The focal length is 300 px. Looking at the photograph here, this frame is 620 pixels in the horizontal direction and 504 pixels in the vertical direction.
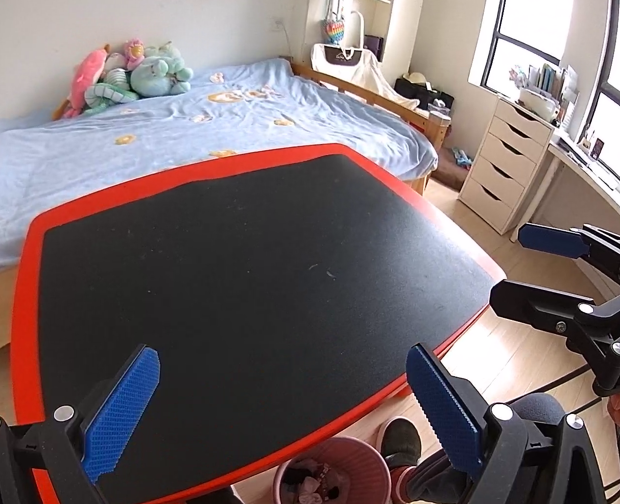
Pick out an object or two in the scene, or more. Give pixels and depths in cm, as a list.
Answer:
- pink waste bin [331, 490]: 52.1 cm

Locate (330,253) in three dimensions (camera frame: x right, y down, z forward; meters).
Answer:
(0.028, 0.002, 0.421)

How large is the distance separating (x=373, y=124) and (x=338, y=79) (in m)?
0.444

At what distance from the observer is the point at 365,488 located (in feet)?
1.531

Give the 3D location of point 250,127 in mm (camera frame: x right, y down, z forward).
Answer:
(-184, -398, 888)

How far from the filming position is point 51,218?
387 millimetres

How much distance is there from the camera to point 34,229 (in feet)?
1.183

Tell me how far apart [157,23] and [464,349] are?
1.943 metres

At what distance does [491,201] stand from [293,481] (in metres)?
1.580

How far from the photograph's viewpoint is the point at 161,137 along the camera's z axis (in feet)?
2.565

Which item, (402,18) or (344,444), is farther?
(402,18)

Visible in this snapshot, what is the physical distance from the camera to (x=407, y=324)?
1.149 ft

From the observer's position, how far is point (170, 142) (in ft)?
2.489

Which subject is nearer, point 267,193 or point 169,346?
point 169,346

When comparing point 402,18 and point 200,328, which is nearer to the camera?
point 200,328

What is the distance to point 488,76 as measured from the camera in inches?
68.37

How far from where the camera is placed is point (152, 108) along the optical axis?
980 mm

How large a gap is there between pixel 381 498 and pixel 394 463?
16.5 centimetres
